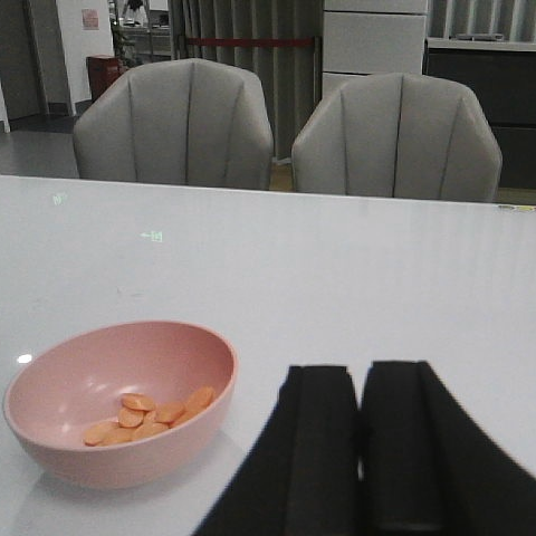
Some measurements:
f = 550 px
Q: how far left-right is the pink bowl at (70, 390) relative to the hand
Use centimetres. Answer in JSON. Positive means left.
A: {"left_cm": 18.1}
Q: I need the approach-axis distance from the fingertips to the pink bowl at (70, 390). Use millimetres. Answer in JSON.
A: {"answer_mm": 204}
